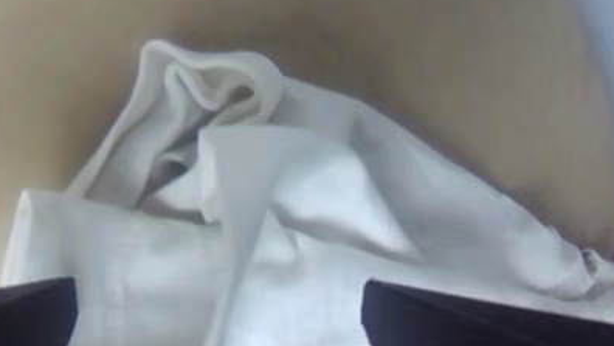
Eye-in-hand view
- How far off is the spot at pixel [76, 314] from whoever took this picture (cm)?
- around 10.8 cm
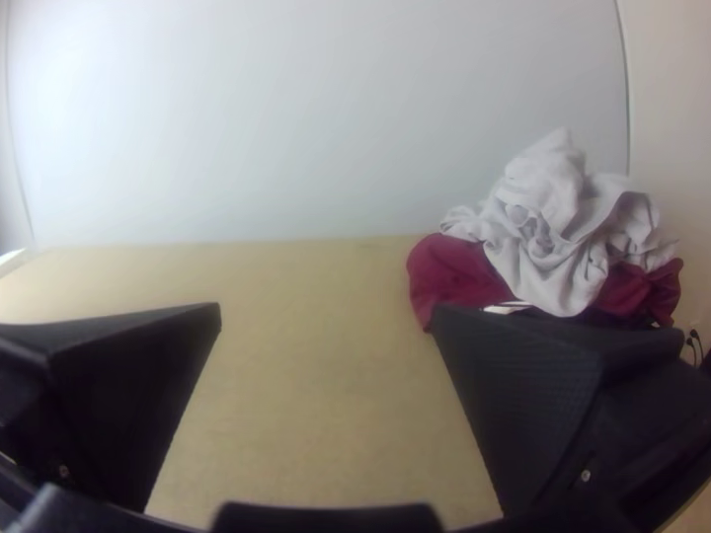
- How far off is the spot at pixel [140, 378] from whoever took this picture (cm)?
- around 6.1 cm
